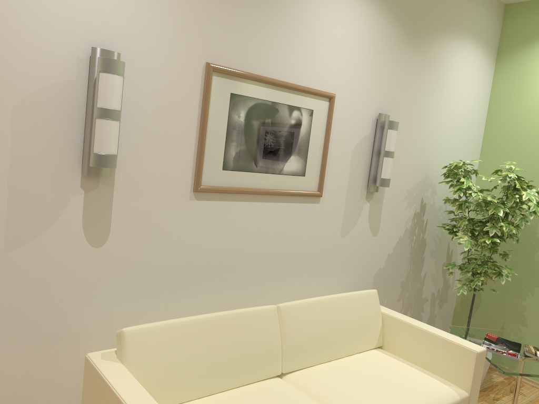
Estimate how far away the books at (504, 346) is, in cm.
318.4
